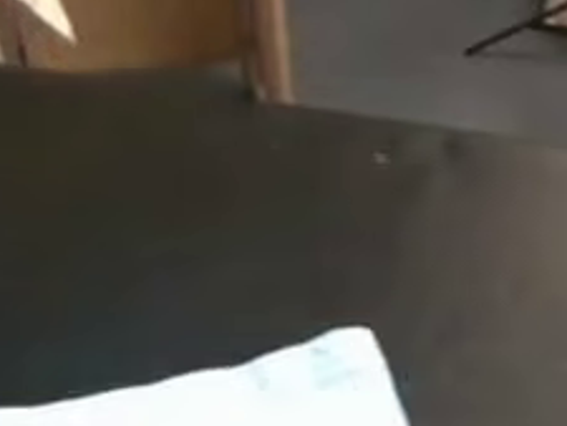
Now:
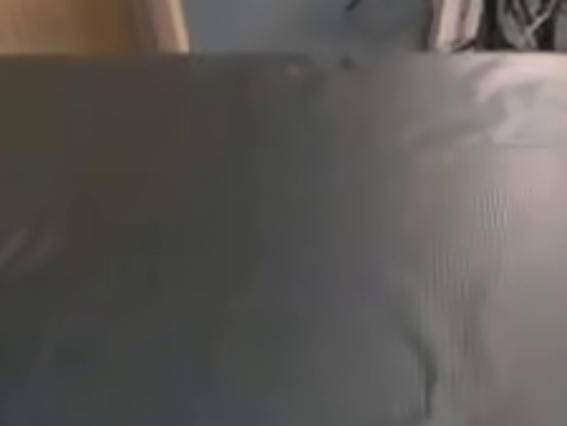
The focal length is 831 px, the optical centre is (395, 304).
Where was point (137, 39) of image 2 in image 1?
out of view
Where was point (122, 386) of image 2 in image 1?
out of view
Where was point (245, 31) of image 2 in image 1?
out of view
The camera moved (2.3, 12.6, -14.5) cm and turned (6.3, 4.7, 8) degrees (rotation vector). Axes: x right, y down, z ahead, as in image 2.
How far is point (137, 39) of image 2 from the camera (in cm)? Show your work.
In image 1: out of view, so can't triangulate
Estimated depth ≈ 197.6 cm
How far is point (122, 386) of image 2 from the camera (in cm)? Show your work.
In image 1: out of view, so can't triangulate
Estimated depth ≈ 28.6 cm
